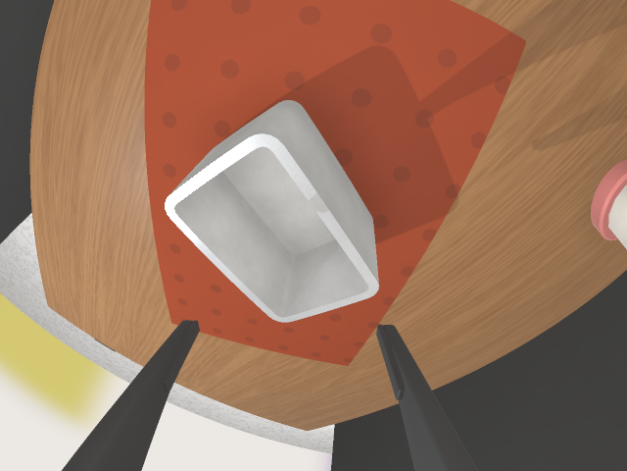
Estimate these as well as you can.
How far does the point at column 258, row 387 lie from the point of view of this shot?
505 millimetres
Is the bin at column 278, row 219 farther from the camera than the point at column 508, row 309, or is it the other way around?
the point at column 508, row 309
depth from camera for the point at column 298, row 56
177 millimetres
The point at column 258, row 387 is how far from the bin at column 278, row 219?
392 millimetres
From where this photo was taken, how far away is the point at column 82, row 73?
183 millimetres
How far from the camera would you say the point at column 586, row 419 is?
257 millimetres
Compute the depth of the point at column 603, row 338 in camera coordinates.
301 millimetres
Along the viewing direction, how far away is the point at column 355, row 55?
173 millimetres
